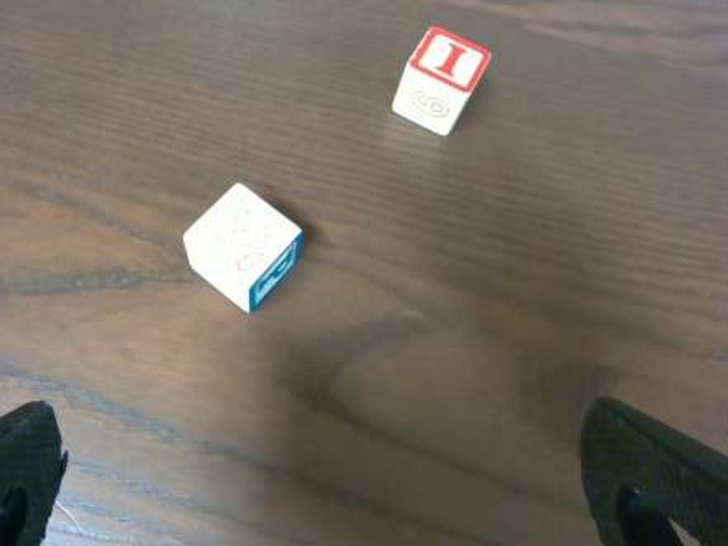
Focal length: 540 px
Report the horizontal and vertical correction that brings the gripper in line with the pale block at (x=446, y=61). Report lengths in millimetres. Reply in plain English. About 57 mm to the right and 48 mm up.
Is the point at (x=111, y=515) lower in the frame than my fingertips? Yes.
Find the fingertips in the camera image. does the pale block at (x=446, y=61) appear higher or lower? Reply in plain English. In the camera image, the pale block at (x=446, y=61) appears higher than the fingertips.
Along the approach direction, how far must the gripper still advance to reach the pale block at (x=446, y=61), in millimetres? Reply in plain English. Approx. 171 mm.
